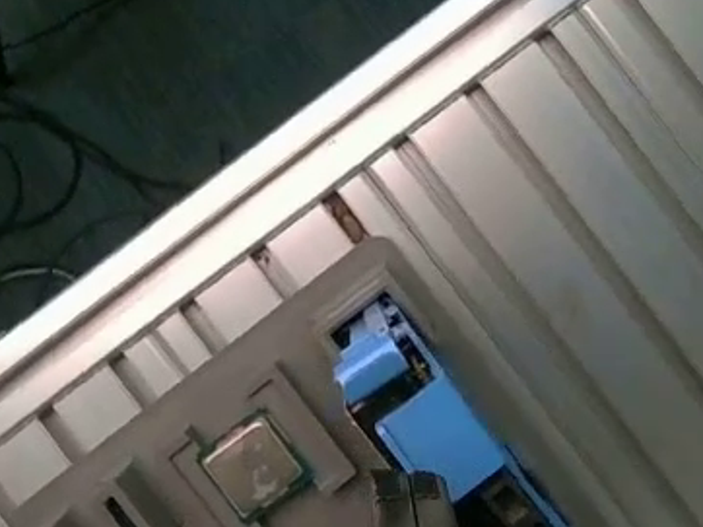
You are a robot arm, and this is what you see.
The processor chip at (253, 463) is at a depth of 32.2 cm.
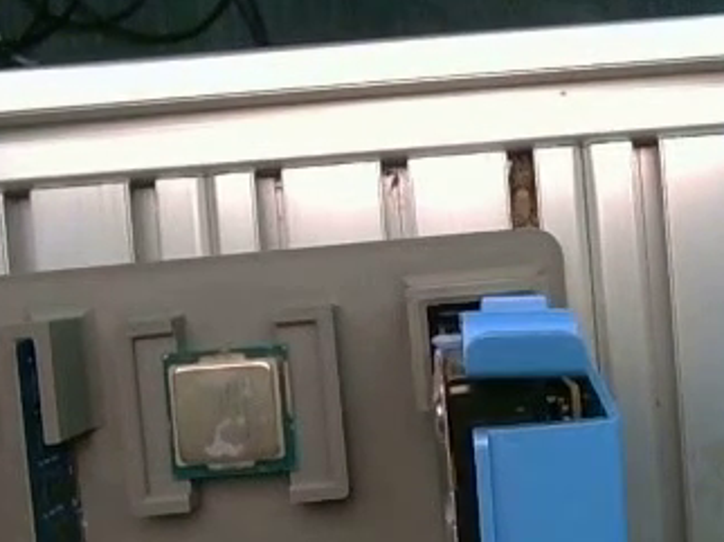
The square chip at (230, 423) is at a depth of 26.2 cm.
